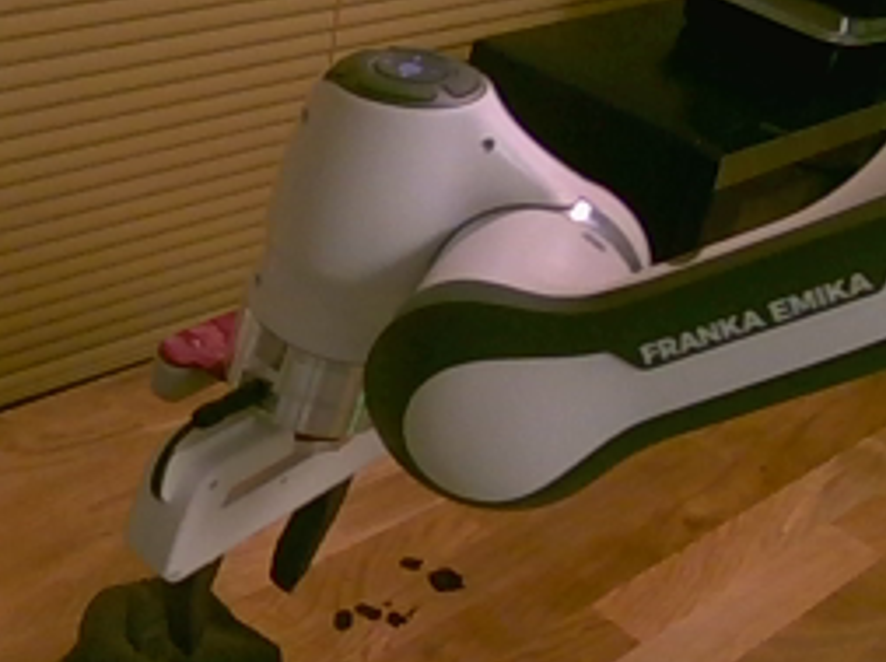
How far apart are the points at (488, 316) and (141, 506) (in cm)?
22.1
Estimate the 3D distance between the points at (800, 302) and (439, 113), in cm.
17.0
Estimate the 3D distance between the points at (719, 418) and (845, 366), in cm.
4.8
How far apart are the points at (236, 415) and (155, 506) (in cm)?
5.9
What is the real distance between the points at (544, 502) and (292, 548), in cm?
28.7
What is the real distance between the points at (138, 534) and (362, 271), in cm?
17.4
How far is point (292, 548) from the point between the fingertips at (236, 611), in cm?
4.9
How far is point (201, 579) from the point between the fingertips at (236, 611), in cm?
9.4
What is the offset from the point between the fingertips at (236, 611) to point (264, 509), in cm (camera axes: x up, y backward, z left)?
6.8, 10.1, -1.6
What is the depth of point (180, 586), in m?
0.749
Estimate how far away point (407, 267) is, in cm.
62.1
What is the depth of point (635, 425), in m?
0.529
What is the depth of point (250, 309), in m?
0.669
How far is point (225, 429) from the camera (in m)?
0.664
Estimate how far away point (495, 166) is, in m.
0.600
